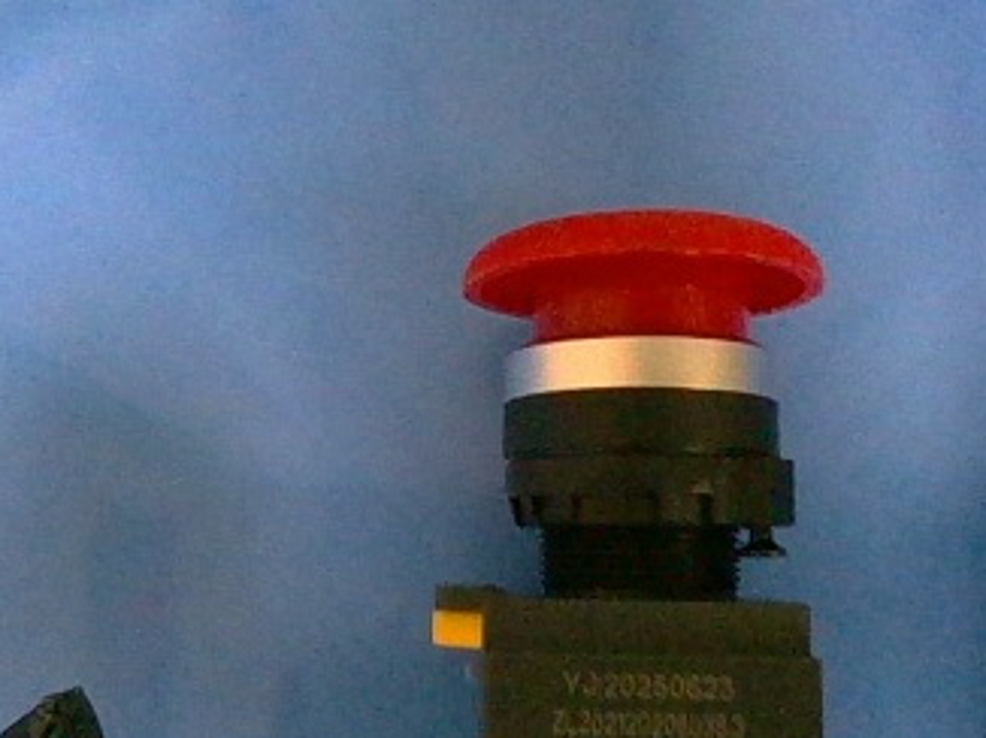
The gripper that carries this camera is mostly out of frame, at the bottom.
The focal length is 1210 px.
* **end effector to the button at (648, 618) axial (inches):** 0.4
